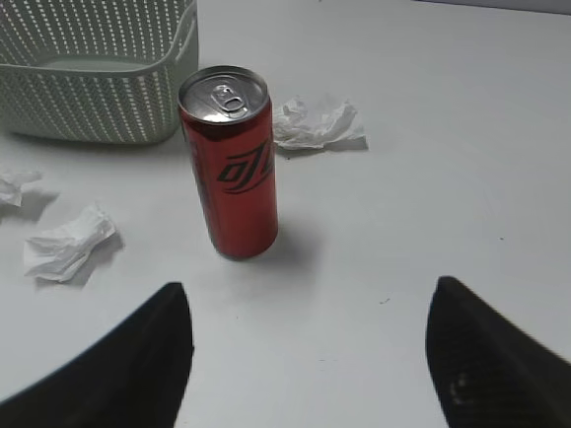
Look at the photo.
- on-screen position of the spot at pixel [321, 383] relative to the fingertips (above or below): below
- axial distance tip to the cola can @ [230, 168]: 19 centimetres
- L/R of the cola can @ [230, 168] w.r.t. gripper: left
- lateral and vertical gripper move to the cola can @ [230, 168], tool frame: left by 5 centimetres / down by 2 centimetres
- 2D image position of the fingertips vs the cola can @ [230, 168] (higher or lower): lower
